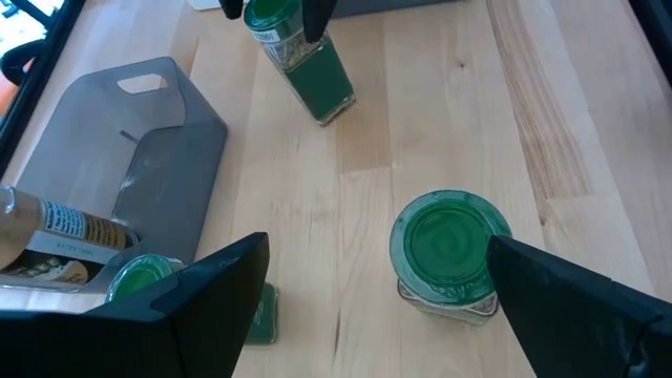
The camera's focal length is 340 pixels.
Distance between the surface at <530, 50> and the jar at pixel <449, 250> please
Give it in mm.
226
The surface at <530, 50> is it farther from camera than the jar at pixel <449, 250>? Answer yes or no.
Yes.
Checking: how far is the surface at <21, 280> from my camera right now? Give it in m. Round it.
0.24
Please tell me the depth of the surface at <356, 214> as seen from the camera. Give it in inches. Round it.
10
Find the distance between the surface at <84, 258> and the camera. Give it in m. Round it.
0.25
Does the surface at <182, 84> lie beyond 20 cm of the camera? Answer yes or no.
Yes.
